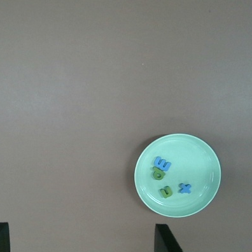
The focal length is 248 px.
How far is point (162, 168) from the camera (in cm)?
58.6
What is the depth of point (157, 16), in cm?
55.9
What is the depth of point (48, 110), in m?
0.596
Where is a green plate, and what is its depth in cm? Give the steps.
Position in the image: (207, 156)
Edges: (134, 175), (221, 175)
Size in pixels = 221 - 134 = 87 px
Real size ≈ 19.9 cm
Distance = focal length · real size / size in pixels = 248 · 19.9 / 87 = 56.7 cm
